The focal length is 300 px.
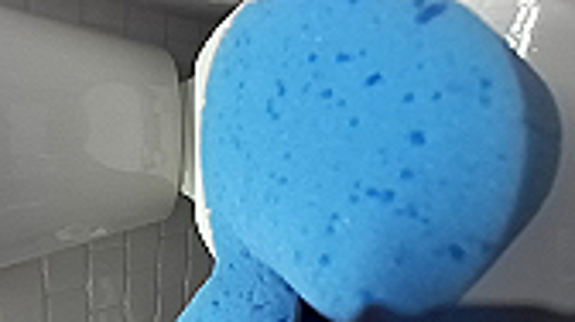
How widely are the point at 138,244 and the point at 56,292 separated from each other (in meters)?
0.181

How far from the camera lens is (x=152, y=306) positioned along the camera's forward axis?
0.796 m

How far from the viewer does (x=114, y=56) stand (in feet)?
1.487

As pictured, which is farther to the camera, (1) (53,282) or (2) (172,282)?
(2) (172,282)

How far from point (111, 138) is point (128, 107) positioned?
5.3 cm

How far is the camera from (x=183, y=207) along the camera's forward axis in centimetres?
77.9

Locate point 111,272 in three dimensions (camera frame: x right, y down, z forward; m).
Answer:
(-0.397, 0.257, 0.703)

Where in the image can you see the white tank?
[87,128]

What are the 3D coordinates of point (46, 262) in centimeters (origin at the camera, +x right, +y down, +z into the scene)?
(-48.0, 20.3, 61.1)

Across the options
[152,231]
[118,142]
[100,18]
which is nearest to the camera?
[118,142]

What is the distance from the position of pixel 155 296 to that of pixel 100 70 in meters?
0.611

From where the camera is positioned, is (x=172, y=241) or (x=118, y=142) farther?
(x=172, y=241)

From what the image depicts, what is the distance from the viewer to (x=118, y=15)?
60.0cm

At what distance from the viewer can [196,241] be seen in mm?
830

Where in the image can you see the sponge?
(361, 145)

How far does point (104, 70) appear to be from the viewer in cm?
44.0

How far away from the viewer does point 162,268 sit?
0.786 meters

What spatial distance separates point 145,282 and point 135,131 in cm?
47.9

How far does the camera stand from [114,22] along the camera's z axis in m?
0.600
